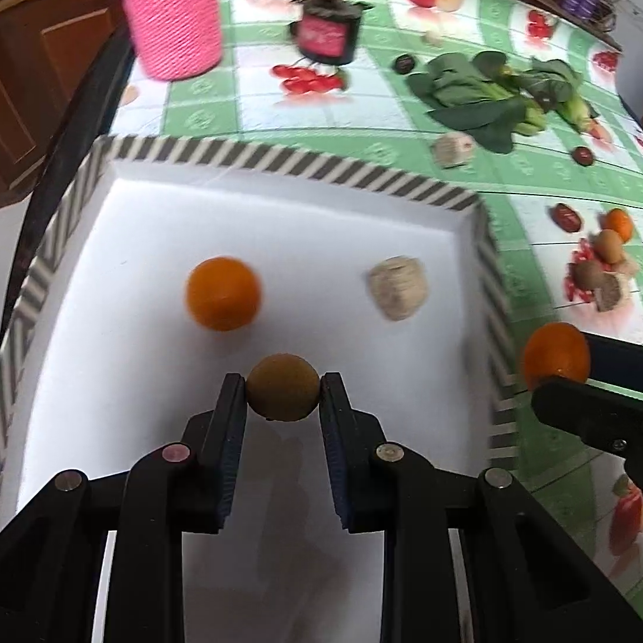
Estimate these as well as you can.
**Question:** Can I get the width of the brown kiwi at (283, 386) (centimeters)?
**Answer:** 2.4 cm

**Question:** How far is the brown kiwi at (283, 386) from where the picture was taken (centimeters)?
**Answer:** 11.2 cm

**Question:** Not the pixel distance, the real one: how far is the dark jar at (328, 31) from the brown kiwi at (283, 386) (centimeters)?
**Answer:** 29.5 cm

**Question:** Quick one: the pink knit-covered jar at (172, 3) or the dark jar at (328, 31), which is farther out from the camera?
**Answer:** the dark jar

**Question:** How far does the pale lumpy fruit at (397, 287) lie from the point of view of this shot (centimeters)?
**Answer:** 16.3 cm

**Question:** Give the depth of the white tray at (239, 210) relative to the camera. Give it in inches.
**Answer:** 8.0 in

